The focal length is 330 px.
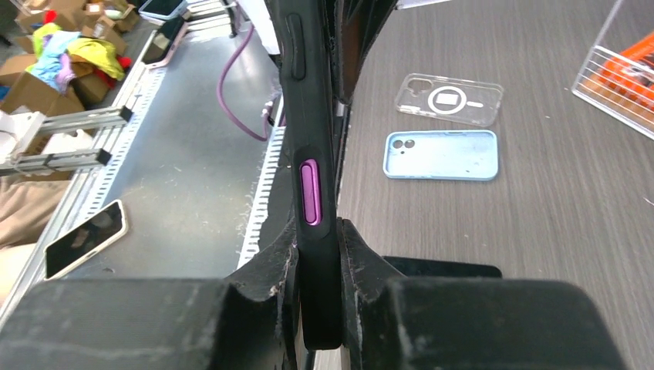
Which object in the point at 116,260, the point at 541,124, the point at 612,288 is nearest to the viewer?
the point at 612,288

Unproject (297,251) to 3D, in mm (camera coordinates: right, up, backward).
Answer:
(-10, -20, -101)

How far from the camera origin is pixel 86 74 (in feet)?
7.175

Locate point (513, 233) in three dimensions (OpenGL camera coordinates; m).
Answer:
(0.223, -0.058, -0.402)

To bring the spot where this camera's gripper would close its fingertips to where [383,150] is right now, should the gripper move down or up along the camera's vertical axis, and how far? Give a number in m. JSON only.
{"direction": "up", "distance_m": 0.071}

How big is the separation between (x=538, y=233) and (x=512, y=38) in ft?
1.105

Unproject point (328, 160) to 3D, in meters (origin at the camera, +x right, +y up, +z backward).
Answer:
(0.000, 0.007, -0.098)

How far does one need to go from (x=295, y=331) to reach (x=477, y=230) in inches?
14.98

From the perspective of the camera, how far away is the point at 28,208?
2.645 ft

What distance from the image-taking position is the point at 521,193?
0.421m

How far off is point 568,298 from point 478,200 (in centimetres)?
43.6

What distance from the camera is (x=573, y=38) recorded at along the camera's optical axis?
508mm

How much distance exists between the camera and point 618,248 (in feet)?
1.189

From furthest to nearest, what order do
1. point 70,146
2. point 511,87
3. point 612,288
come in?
point 70,146 > point 511,87 > point 612,288

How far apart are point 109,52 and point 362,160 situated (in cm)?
245.4

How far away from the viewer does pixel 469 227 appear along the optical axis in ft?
1.379

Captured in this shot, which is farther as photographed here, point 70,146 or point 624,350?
point 70,146

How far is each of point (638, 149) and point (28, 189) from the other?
1.214 meters

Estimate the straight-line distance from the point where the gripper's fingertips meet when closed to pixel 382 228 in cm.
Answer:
31.7

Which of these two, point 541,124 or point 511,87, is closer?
point 541,124

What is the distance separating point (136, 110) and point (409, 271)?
70.0 cm

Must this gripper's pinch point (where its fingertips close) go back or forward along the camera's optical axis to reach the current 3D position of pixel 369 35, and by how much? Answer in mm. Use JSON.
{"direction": "forward", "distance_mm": 23}

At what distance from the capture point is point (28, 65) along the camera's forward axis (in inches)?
84.22

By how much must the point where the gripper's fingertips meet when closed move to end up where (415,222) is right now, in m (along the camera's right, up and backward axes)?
(0.118, -0.032, -0.295)

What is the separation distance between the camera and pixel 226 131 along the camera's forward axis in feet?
2.080

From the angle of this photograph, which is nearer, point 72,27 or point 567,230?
point 567,230

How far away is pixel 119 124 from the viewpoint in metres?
0.741
